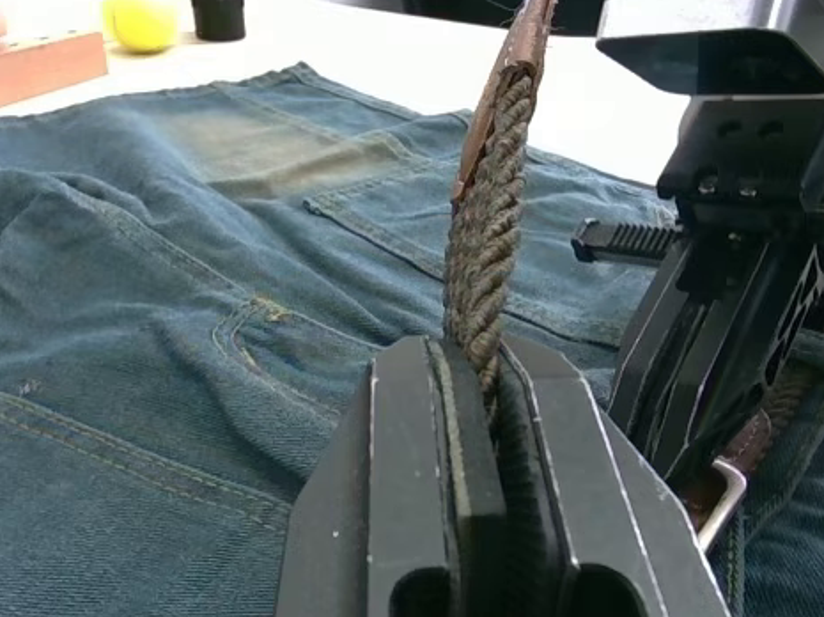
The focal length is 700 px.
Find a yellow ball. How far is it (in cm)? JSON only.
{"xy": [140, 16], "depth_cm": 61.9}
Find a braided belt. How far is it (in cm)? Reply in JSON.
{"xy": [488, 231], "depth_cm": 9.0}
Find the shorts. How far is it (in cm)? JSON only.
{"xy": [114, 394], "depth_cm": 22.4}
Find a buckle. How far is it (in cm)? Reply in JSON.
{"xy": [715, 500], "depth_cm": 17.6}
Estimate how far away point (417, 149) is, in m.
0.440
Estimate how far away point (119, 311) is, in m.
0.257
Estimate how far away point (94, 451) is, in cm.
20.5
